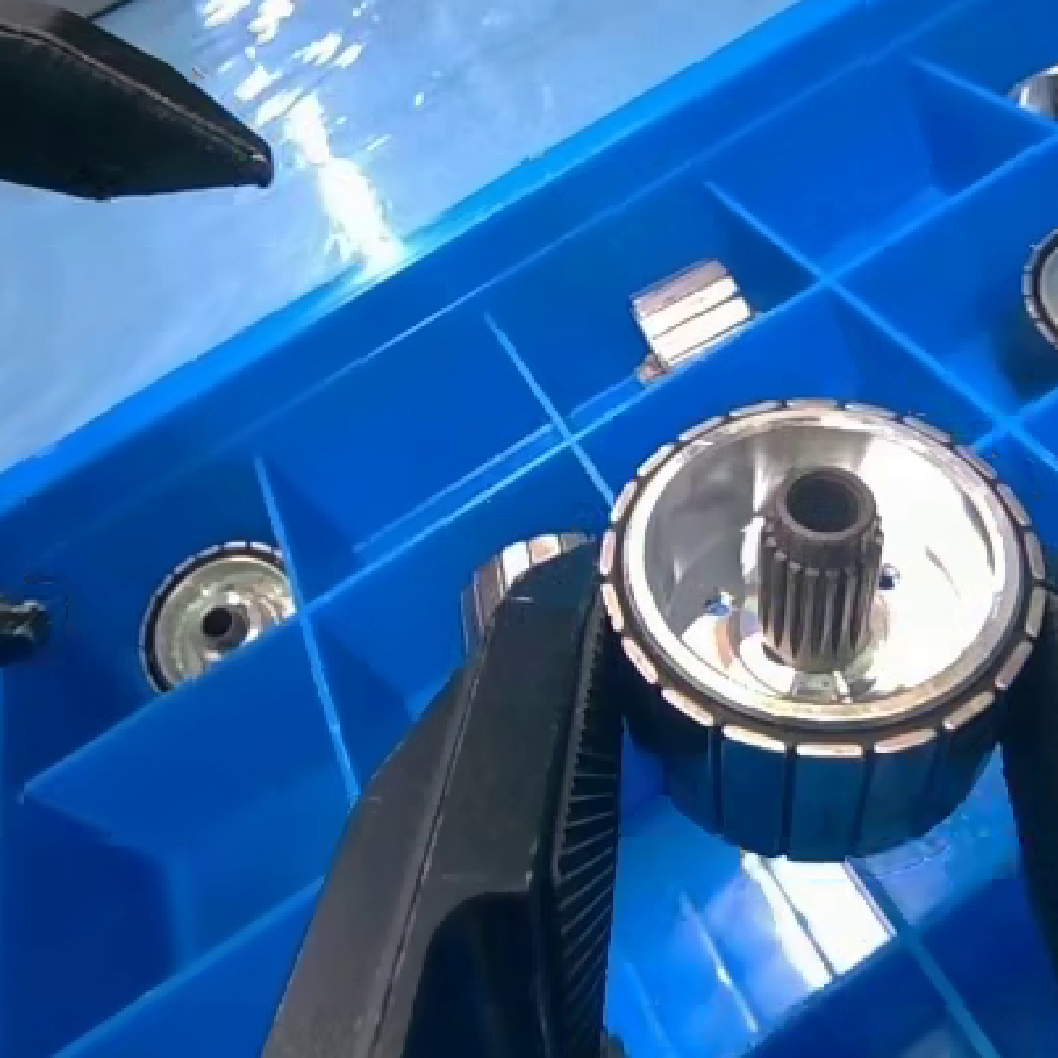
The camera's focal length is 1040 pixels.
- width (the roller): 1.3 in
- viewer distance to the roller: 3.0 in
